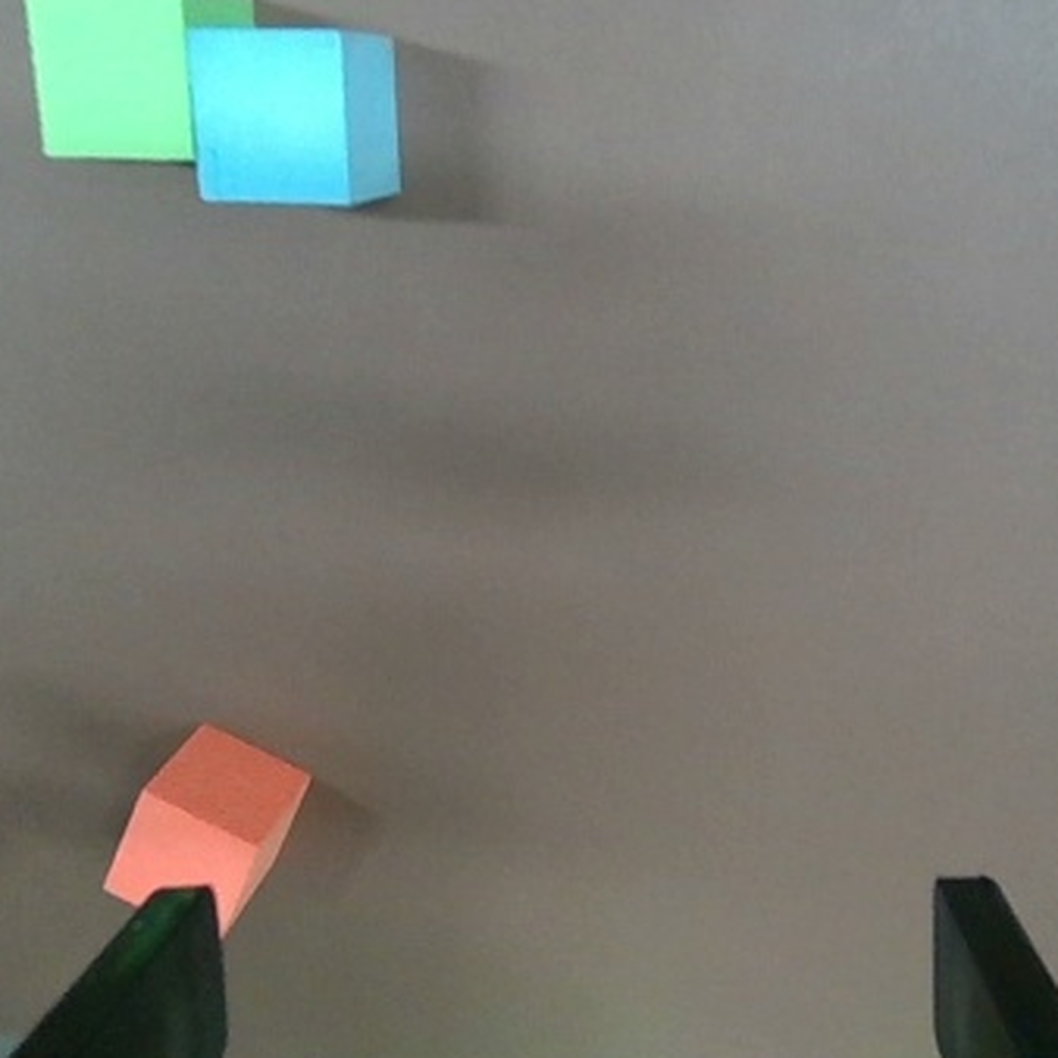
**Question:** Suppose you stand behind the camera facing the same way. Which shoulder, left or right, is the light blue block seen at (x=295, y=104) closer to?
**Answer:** left

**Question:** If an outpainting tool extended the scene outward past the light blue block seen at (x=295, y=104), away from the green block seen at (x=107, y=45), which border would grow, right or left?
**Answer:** right

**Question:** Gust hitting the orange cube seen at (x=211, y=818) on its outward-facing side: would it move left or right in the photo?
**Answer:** right

